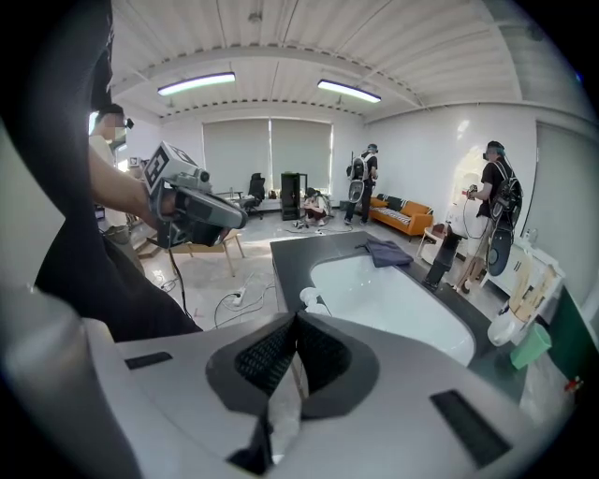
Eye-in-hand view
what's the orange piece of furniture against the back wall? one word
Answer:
sofa
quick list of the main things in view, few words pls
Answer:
people, gripper, sofa, bathtub or basin, blinds, ceiling lights, cables
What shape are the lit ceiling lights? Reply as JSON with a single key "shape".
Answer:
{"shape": "long rectangle"}
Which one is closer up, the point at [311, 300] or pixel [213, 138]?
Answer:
The point at [311, 300]
